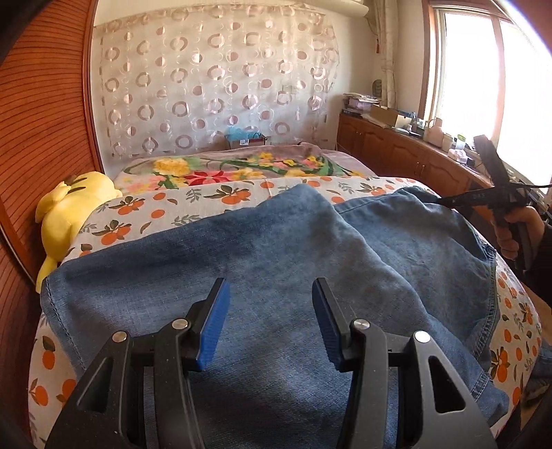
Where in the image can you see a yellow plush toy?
(76, 204)

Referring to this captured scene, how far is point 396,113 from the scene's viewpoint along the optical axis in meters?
1.338

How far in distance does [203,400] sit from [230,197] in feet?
0.826

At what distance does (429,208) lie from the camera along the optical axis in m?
0.255

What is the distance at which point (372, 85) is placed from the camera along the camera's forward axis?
171.6 centimetres

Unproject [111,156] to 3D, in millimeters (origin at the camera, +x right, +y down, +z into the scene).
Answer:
(-1491, -709, 1499)

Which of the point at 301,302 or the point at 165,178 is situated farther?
the point at 165,178

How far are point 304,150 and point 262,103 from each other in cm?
80.6

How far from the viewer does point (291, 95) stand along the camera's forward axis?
1.682m

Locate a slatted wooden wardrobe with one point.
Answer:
(41,137)

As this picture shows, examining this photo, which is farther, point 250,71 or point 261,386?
point 250,71

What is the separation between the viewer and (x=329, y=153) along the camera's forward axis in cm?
136.2

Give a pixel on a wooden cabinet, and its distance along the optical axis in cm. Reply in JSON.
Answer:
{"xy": [396, 152], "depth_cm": 137.2}

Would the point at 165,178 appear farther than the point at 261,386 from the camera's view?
Yes

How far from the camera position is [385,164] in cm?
151.2

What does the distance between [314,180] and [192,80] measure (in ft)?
5.691

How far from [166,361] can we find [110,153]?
2184 millimetres

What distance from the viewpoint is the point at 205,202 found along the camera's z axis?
27.9cm

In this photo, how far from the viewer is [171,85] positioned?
134.0 cm

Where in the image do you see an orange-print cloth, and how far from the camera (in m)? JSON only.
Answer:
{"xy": [155, 210], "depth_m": 0.261}

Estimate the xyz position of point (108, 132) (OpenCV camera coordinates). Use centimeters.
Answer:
(-147.7, -90.8, 135.4)
